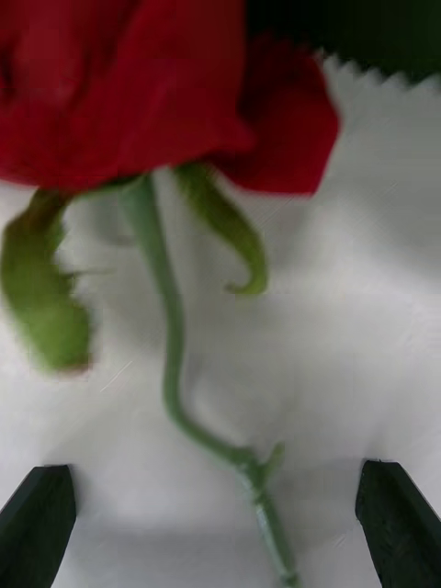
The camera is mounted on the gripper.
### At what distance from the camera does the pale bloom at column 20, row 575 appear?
not in frame

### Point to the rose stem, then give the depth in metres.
column 170, row 358, 0.087 m

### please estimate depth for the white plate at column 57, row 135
can't see any white plate

